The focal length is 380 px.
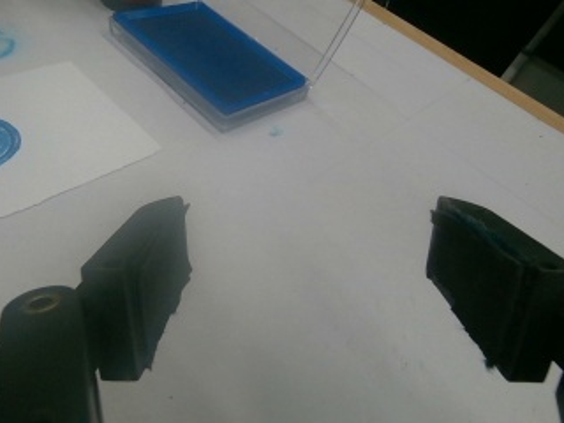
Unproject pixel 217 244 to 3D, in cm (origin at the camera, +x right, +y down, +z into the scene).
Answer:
(-3.3, 1.7, 19.7)

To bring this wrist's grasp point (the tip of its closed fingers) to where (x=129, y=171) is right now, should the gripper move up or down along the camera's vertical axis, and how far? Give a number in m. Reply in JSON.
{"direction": "up", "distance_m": 0.029}

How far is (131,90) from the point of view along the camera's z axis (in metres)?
0.258

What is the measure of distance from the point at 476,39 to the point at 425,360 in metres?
1.758

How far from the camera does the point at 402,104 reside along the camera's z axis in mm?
339

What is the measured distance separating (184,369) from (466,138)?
0.963ft

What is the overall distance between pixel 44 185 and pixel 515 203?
0.310 m

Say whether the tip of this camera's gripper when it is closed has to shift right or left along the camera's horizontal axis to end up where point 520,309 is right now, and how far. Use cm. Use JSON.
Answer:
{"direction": "right", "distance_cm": 3.5}

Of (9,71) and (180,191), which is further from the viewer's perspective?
(9,71)

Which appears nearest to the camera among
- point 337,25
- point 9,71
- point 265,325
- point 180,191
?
point 265,325

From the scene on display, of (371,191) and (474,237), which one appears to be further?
(371,191)

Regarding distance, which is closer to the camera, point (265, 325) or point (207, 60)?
point (265, 325)

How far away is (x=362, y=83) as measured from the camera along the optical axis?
346 millimetres

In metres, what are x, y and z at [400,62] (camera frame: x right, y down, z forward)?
(0.123, -0.154, 0.396)

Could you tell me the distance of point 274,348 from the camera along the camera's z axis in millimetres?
170

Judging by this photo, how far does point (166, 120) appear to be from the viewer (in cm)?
24.8

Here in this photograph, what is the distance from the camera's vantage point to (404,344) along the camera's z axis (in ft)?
0.616

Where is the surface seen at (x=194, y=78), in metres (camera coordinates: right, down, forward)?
(-0.060, -0.091, 0.260)

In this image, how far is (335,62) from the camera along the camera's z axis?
358 mm

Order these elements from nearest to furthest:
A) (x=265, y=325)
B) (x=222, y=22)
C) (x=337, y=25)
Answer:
(x=265, y=325), (x=222, y=22), (x=337, y=25)

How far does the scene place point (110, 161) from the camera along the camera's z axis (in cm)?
21.4

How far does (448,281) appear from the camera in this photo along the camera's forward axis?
3.59 inches

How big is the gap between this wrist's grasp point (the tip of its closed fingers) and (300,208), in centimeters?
11.5

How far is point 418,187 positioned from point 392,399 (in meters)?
0.150

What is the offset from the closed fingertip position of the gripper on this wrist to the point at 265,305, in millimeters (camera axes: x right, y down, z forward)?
(-16, 38, 70)

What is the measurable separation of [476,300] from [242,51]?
0.885 feet

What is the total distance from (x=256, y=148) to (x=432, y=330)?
0.150 metres
